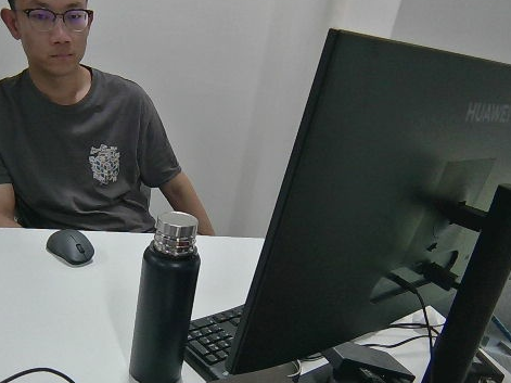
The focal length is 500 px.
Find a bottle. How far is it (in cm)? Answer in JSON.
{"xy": [171, 258], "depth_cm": 58.4}
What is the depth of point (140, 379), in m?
0.655
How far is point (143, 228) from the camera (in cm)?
135.5
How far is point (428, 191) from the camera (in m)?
0.510
